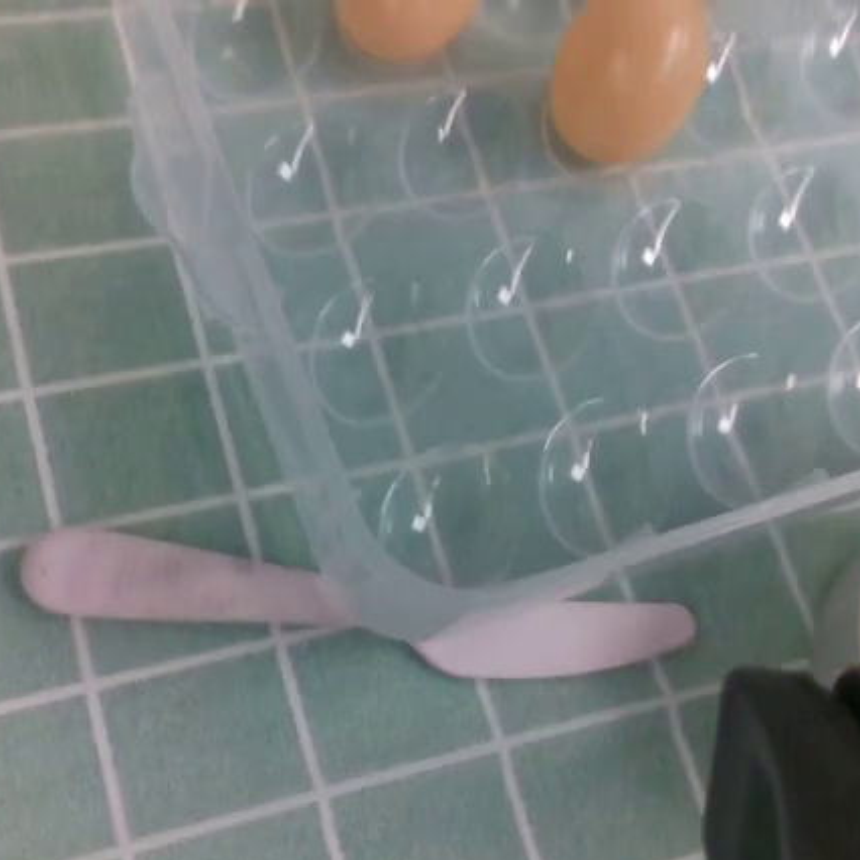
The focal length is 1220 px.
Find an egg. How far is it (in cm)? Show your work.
Pixel: (628, 81)
Edges: (552, 82), (705, 82)
Size in the image = 705 - 552 = 153 px
Physical size ≈ 4.3 cm
Depth = focal length * physical size / size in the image = 1220 * 4.3 / 153 = 34.3 cm
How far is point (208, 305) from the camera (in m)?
0.338
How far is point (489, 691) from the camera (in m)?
0.312
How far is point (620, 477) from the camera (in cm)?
33.2
